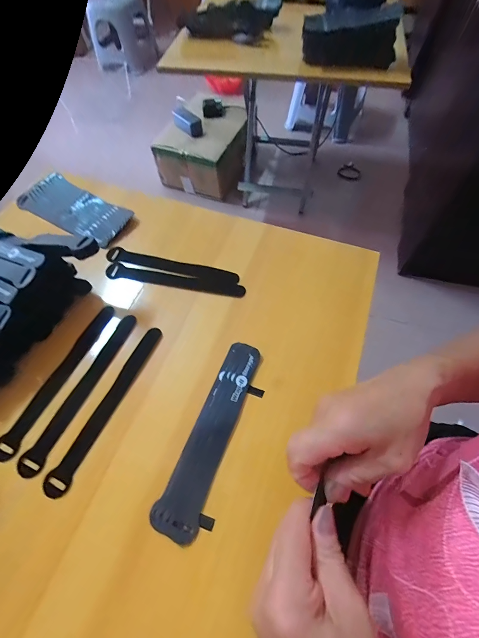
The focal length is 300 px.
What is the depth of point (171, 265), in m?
0.42
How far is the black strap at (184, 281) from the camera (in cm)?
41.3
